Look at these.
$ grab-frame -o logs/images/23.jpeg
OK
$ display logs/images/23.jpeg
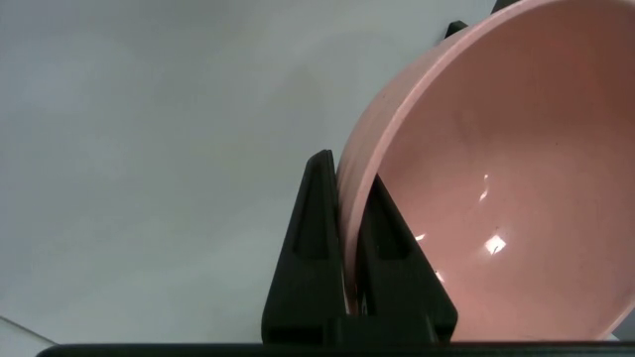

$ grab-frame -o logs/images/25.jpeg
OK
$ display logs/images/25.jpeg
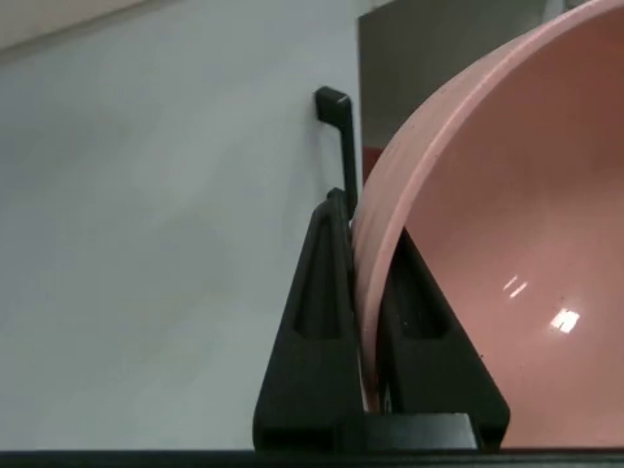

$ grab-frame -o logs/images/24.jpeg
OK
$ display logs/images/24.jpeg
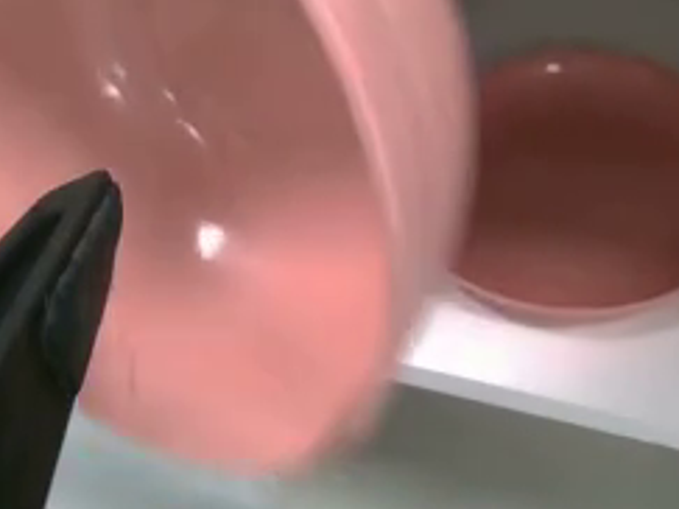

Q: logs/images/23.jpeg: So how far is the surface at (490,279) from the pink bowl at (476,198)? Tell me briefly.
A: Approximately 4.4 cm.
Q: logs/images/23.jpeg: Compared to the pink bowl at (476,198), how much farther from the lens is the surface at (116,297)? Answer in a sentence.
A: It's 7.3 cm farther away.
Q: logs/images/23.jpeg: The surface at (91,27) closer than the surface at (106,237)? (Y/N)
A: Y
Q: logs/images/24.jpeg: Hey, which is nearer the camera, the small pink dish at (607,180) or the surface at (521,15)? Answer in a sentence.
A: Pretty sure it's the small pink dish at (607,180).
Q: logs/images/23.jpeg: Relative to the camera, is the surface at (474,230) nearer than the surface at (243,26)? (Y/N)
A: N
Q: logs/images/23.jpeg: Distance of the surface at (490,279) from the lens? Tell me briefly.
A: About 17.3 cm.
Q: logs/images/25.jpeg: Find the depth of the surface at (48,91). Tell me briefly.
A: Maybe 14.6 cm.
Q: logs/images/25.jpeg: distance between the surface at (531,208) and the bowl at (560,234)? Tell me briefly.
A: Approximately 1.8 cm.
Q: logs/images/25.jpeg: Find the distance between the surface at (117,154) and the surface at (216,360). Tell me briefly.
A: Roughly 16.1 cm.
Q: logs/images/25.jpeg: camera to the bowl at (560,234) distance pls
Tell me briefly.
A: Approximately 16.6 cm.
